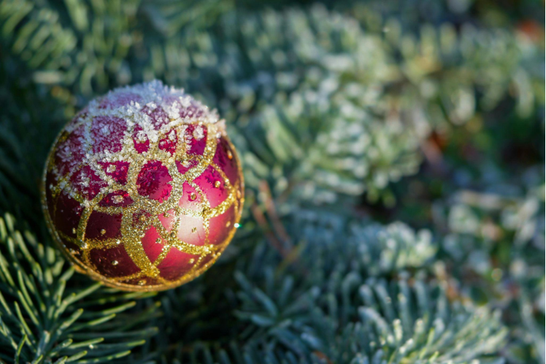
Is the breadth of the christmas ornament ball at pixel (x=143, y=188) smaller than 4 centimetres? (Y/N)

N

